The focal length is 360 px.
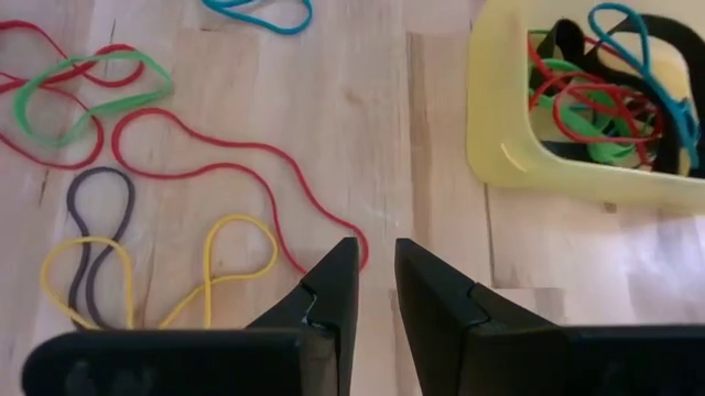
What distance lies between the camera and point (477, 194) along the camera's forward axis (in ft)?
0.674

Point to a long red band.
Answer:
[220, 165]

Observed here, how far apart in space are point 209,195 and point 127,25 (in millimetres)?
106

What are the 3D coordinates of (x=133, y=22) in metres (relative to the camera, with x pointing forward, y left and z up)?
(0.195, 0.119, 0.096)

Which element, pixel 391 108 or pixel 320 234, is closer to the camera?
pixel 320 234

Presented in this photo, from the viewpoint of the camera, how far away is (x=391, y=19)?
221 mm

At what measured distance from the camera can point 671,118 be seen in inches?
7.63

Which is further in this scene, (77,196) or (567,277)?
(567,277)

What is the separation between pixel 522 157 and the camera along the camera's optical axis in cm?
15.4

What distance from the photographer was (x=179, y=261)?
17.3cm

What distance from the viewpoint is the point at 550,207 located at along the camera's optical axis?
8.30 inches

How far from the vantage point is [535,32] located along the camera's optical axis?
231 millimetres

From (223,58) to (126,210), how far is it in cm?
9.5

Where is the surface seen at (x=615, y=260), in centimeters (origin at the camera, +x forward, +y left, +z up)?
(21.0, -15.6, -3.7)

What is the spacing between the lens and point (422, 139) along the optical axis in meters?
0.207

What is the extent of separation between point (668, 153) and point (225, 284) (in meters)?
0.245

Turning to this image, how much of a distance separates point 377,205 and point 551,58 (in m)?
0.140

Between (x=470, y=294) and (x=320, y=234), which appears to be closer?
(x=470, y=294)
